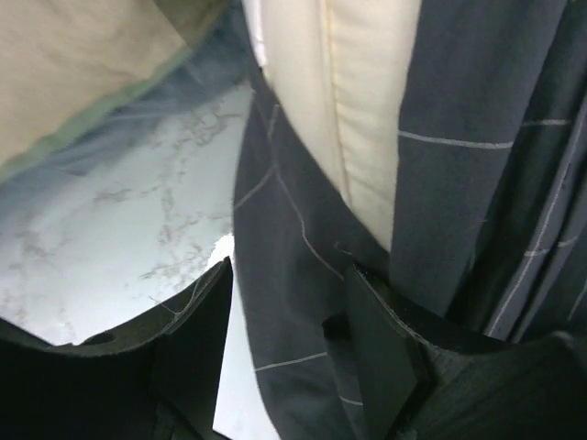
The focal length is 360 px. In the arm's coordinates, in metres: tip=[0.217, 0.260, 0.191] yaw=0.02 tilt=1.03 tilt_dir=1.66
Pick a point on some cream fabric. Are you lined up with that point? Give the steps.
Cream fabric: at (339, 54)
Going straight down, the gripper lands at: (290, 271)
Gap right in the picture ≈ 0.023 m
Gap up in the picture ≈ 0.072 m
Picture right, in the arm's axes = (cos(yaw), sin(yaw)) = (cos(0.02), sin(0.02)) = (1.000, 0.020)
Picture up, in the arm's axes = (-sin(yaw), cos(yaw)) = (-0.020, 1.000)
Move = gap right * picture right + gap up * picture up = 0.023 * (1.000, 0.020) + 0.072 * (-0.020, 1.000) = (0.022, 0.072) m
New position = tip + move = (0.217, 0.260) + (0.022, 0.072) = (0.239, 0.332) m
Length of the move = sqrt(0.022^2 + 0.072^2) = 0.075 m
Lined up (within 0.02 m)? 0.075 >= 0.02, so no
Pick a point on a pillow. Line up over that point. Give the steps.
Pillow: at (78, 59)
Going straight down, the gripper lands at: (290, 271)
Gap right in the picture ≈ -0.137 m
Gap up in the picture ≈ 0.135 m
Picture right, in the arm's axes = (cos(yaw), sin(yaw)) = (cos(0.02), sin(0.02)) = (1.000, 0.020)
Picture up, in the arm's axes = (-sin(yaw), cos(yaw)) = (-0.020, 1.000)
Move = gap right * picture right + gap up * picture up = -0.137 * (1.000, 0.020) + 0.135 * (-0.020, 1.000) = (-0.140, 0.132) m
New position = tip + move = (0.217, 0.260) + (-0.140, 0.132) = (0.077, 0.392) m
Length of the move = sqrt((-0.140)^2 + 0.132^2) = 0.192 m
Lined up before moving (within 0.02 m)? 0.192 >= 0.02, so no
